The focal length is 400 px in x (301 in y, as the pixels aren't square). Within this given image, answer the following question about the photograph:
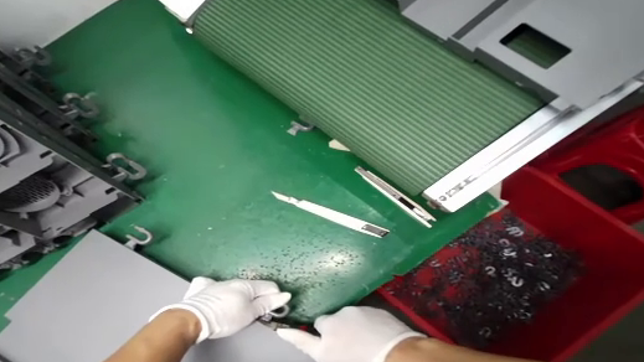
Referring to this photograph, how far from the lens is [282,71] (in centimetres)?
50.5

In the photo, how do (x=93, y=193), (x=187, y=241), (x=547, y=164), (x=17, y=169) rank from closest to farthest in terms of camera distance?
(x=17, y=169)
(x=93, y=193)
(x=187, y=241)
(x=547, y=164)

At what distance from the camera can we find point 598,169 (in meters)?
1.332

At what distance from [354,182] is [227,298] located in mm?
266

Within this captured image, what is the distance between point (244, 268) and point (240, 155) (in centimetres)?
21.3

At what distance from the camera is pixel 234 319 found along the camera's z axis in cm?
36.4

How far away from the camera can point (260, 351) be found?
415mm

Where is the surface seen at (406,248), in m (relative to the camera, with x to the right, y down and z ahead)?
(0.109, 0.118, 0.516)

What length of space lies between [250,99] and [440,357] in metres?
0.511

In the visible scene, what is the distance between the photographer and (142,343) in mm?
290

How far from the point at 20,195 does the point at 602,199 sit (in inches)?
62.45

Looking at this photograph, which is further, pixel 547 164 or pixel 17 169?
pixel 547 164

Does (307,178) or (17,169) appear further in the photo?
(307,178)

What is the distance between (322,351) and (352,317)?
0.057m

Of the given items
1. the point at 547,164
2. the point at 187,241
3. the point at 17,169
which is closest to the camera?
the point at 17,169

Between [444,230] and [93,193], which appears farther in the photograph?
[444,230]

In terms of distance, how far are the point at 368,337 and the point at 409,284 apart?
37.13 inches

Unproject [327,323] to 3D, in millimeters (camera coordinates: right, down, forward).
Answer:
(5, 204, 404)

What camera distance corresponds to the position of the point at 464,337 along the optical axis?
119.6 cm

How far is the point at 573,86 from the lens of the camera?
0.376 meters

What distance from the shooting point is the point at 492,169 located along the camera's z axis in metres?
0.424

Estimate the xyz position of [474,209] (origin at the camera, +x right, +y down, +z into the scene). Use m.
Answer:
(0.197, 0.053, 0.534)

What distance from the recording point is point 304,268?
19.74 inches
